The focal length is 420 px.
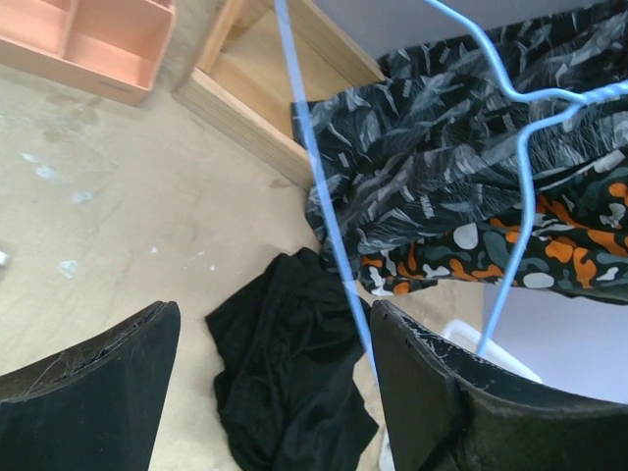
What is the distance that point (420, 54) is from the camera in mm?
719

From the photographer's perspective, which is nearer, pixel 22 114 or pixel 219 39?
pixel 22 114

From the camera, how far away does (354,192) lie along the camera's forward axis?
52.6cm

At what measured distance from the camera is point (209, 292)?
0.474m

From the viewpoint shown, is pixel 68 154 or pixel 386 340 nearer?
pixel 386 340

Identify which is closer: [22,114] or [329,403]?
[22,114]

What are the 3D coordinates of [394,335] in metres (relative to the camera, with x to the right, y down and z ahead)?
(0.022, 0.027, 0.115)

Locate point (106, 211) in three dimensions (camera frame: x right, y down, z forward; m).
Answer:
(-0.207, -0.024, 0.411)

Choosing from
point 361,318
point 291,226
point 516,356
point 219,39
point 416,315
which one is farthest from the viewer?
point 516,356

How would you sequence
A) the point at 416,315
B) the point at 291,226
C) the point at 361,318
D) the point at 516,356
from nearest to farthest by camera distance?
the point at 361,318
the point at 291,226
the point at 416,315
the point at 516,356

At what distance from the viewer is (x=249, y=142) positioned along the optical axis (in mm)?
523

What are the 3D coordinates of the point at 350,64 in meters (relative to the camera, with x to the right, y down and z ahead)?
(0.057, -0.267, 0.663)

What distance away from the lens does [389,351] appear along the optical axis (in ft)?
0.397

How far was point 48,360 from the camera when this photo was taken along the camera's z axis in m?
0.087

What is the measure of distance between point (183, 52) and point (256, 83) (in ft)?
0.341

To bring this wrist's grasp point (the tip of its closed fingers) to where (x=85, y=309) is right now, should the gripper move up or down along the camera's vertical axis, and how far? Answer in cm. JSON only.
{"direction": "down", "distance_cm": 4.3}

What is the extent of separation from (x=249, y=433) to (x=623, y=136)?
1.355ft

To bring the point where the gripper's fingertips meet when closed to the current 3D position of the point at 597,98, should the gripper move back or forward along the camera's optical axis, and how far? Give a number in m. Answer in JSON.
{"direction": "forward", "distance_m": 0.186}

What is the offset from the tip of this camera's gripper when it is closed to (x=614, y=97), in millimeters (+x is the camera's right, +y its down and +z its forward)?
(240, -130, 177)

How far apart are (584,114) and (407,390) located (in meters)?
0.324

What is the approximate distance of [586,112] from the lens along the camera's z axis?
0.332 m

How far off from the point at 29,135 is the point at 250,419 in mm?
342

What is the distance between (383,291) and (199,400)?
337 mm

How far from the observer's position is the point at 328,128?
616mm

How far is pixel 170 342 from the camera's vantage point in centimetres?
13.6

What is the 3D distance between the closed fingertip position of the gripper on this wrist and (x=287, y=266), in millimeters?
363

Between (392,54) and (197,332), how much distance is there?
1.900 ft
